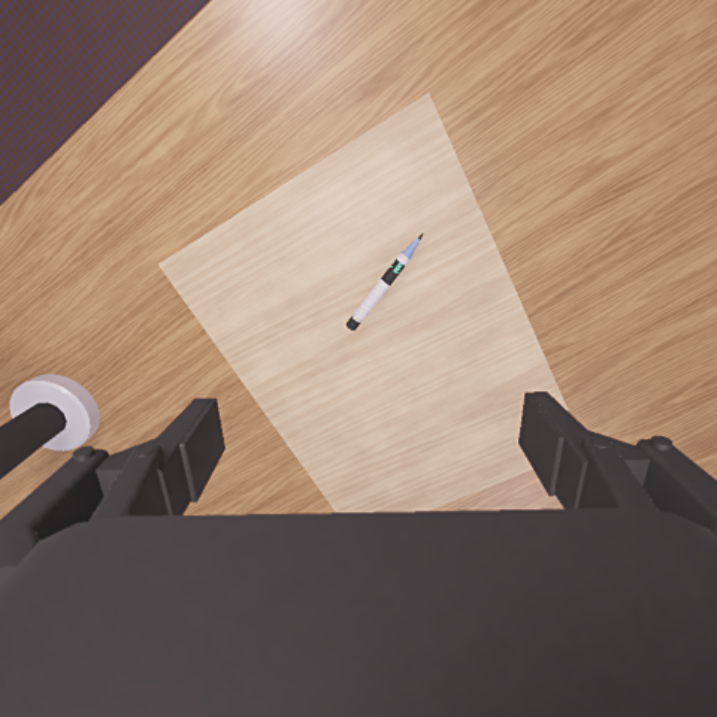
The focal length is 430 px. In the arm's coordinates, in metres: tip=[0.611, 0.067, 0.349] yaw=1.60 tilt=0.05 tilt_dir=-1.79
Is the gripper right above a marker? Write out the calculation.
Marker: at (383, 286)
Where the gripper would land: (382, 267)
Gap right in the image ≈ 0.002 m
Gap up in the image ≈ -0.016 m
Image right, in the arm's axes = (cos(yaw), sin(yaw)) = (cos(1.60), sin(1.60)) = (-0.029, 1.000)
Image up, in the arm's axes = (-sin(yaw), cos(yaw)) = (-1.000, -0.029)
Move = gap right × image right + gap up × image up = 0.002 × (-0.029, 1.000) + (-0.016) × (-1.000, -0.029) = (0.016, 0.002) m
Target = tip + move = (0.611, 0.067) + (0.016, 0.002) = (0.627, 0.069) m
Distance to move = √(0.016² + 0.002²) = 0.016 m
Lined up (within 0.02 m)? 0.016 < 0.02, so yes
